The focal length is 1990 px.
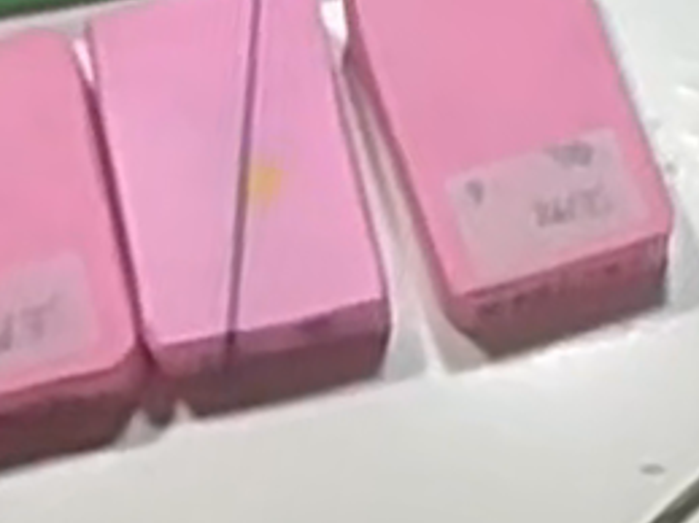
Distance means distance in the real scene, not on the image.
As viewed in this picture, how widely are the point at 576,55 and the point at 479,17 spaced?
0.78 inches

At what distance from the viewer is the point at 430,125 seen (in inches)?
14.57

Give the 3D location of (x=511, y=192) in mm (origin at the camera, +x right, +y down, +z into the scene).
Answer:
(30, -13, 364)

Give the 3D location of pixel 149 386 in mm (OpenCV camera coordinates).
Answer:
(-37, 23, 368)

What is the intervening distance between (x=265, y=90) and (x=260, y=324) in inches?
1.78

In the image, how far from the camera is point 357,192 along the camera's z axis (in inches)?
14.45

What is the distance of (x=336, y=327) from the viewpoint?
364mm

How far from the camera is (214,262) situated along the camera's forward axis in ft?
1.193

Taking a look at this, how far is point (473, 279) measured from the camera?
1.174 feet

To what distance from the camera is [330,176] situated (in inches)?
14.48

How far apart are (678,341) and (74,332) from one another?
0.112 meters

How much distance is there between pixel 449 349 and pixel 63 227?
2.94 inches

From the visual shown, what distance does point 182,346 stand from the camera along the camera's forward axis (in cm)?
36.0

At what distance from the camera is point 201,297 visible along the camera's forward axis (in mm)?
361

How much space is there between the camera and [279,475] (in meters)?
0.367

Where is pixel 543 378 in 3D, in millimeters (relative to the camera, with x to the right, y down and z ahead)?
(36, 22, 371)

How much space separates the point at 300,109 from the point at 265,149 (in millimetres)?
10
